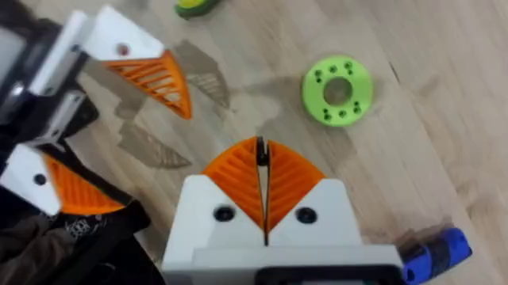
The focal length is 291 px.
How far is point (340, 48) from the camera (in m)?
0.38
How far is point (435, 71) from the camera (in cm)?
37.5
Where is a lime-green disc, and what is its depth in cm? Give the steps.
Position in the image: (337, 89)
Opposite edges: (312, 116), (362, 66)
Span in the image = √((362 − 312)² + (116 − 66)²) = 71 px
Real span ≈ 8.7 cm
Depth = focal length × real span / span in the image = 291 × 8.7 / 71 = 35.7 cm
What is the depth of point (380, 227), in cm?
42.4
